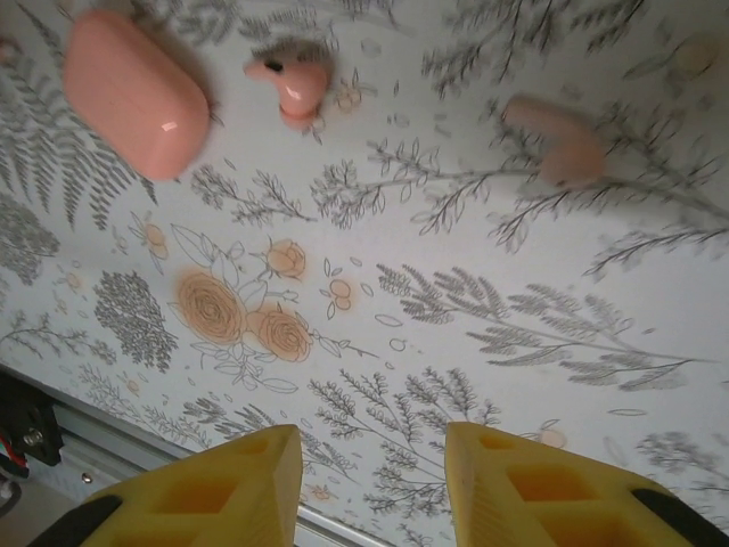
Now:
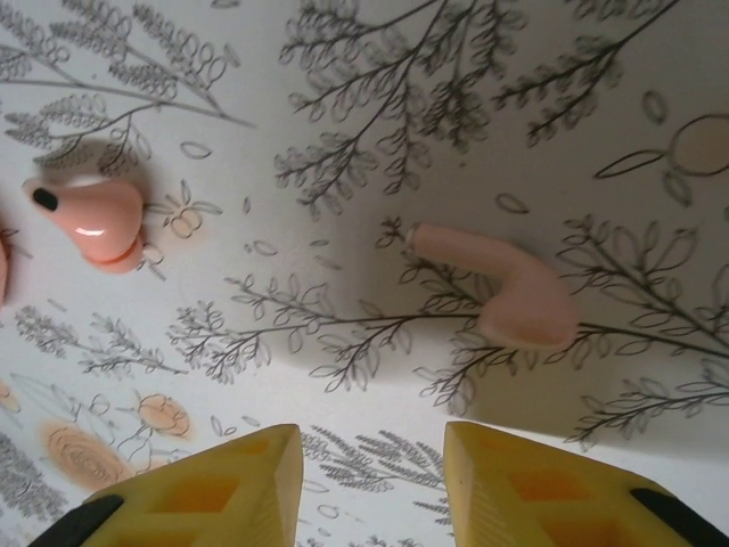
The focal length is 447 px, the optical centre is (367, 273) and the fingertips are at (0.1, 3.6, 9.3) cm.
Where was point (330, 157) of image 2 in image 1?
[460, 56]
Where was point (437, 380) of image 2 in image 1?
[502, 223]
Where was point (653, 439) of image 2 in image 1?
[642, 271]
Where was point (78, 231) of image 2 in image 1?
[286, 89]
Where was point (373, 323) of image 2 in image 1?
[464, 177]
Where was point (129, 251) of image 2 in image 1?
[307, 114]
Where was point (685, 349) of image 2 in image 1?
[670, 199]
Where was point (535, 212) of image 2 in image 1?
[585, 98]
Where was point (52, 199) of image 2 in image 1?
[279, 65]
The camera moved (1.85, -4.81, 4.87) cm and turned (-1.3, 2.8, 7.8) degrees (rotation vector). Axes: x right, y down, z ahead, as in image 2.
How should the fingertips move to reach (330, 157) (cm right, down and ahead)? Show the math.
Same point in image 1: (460, 56)
Lens distortion: small
Corrected for the turn = (460, 56) rotated by (1.3, -2.8, -7.8) degrees = (407, 36)
Disparity in y = 36 - 157 = -121 px
Pixels from centre = 36 - 273 = -237 px
Depth = (focal length × move down - pixels from centre × move ahead) / disparity = (447 × (-4.81) - (-237) × 4.87) / (-121) = (-2150.07 - (-1154.19)) / (-121) = -995.88 / (-121) = 8.2 cm
Right of the camera = (x - centre x) × depth / focal length = (330 - 367) × 8.2 / 447 = -0.7 cm
Down from the camera = (y - centre y) × depth / focal length = (157 - 273) × 8.2 / 447 = -2.1 cm
From the fingertips = (right, down, depth) - fingertips = (-0.7, -2.1, 8.2) - (0.1, 3.6, 9.3) = (-0.8, -5.7, -1.1) cm
Would closing now pinch that exact spot? no
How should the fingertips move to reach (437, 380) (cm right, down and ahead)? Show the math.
Same point in image 1: (502, 223)
Lens distortion: small
Corrected for the turn = (502, 223) rotated by (1.3, -2.8, -7.8) degrees = (470, 197)
Disparity in y = 197 - 380 = -183 px
Pixels from centre = 197 - 273 = -76 px
Depth = (focal length × move down - pixels from centre × move ahead) / disparity = (447 × (-4.81) - (-76) × 4.87) / (-183) = (-2150.07 - (-370.12)) / (-183) = -1779.95 / (-183) = 9.7 cm
Right of the camera = (x - centre x) × depth / focal length = (437 - 367) × 9.7 / 447 = 1.5 cm
Down from the camera = (y - centre y) × depth / focal length = (380 - 273) × 9.7 / 447 = 2.3 cm
From the fingertips = (right, down, depth) - fingertips = (1.5, 2.3, 9.7) - (0.1, 3.6, 9.3) = (1.4, -1.3, 0.4) cm
Would closing now pinch that exact spot? maybe
